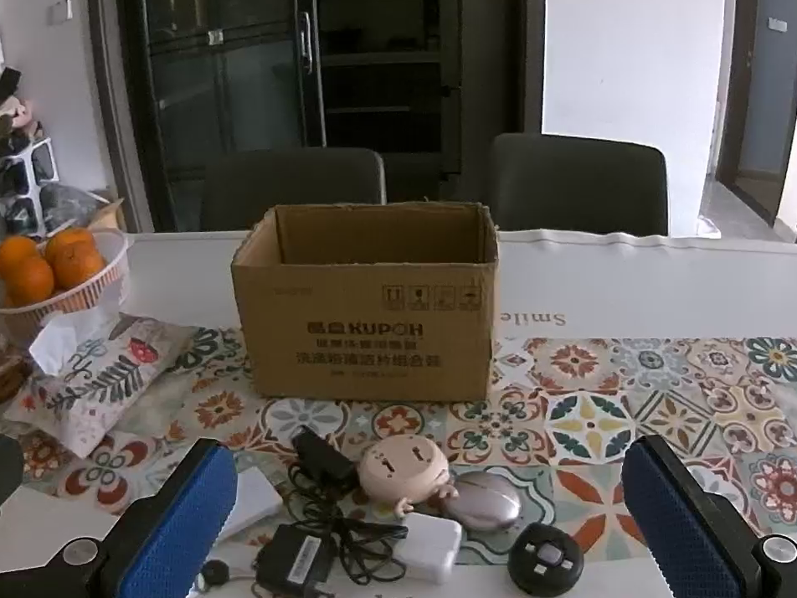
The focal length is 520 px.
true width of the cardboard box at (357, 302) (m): 0.226
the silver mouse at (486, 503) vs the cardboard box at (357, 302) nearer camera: silver mouse
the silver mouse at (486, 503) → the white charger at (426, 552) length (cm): 6.2
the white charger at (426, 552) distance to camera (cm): 32.7
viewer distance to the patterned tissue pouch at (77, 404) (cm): 41.2
